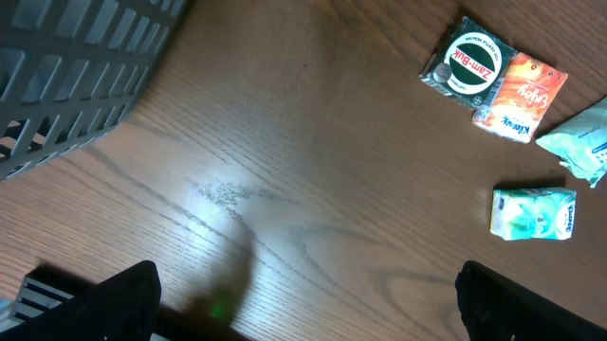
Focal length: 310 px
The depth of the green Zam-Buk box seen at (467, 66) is 28.9 centimeters.
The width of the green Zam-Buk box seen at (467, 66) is 7.0 centimeters.
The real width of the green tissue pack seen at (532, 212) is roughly 5.1 centimeters.
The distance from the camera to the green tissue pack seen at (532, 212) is 31.9 centimeters.
